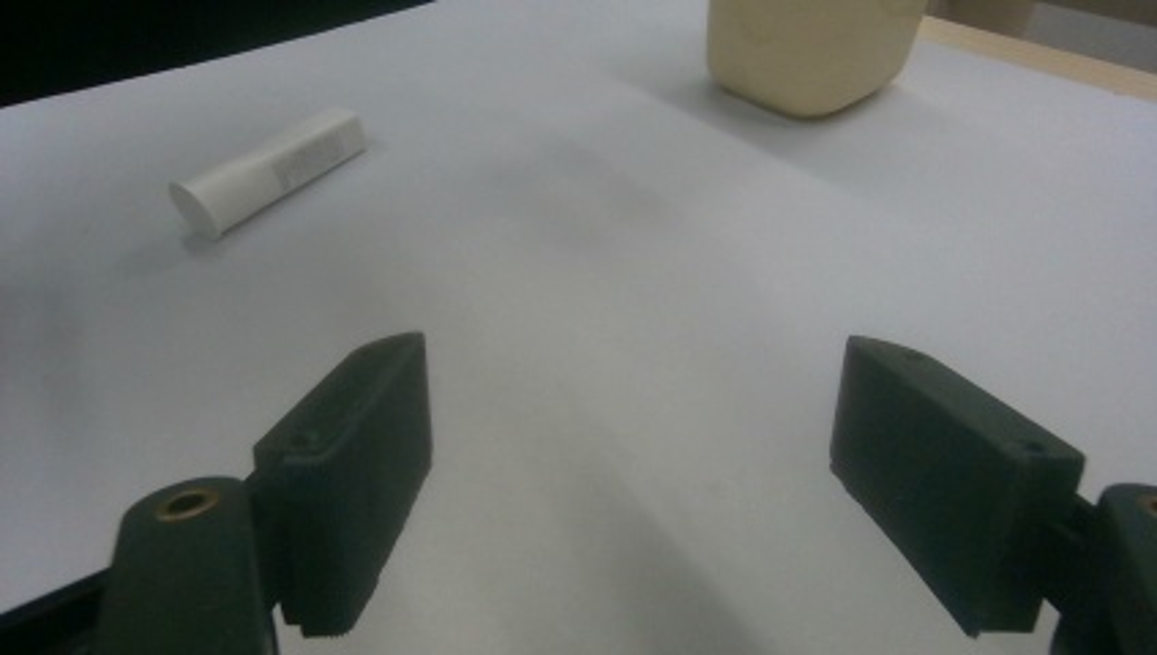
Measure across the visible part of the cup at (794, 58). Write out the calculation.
Physical size: about 9.7 cm
Opposite edges: (708, 58), (907, 58)
Apparent size = 907 - 708 = 199 px
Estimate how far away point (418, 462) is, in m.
0.093
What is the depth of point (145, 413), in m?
0.189
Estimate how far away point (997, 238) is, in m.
0.225
